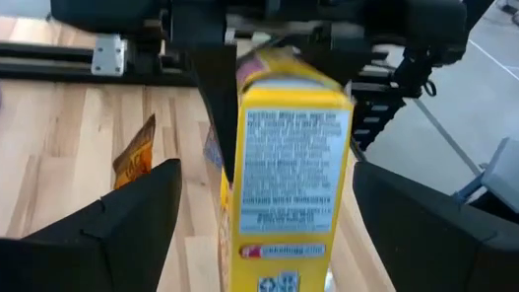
**how much further does the gripper need to advance to be level with the brown packet
(in mm)**
215 mm.

**fingers to the box seen at (280,198) how far
(in mm)**
15 mm.

**Exercise: find the lateral displacement from the fingertips to the brown packet. (in mm)**
Left by 128 mm.

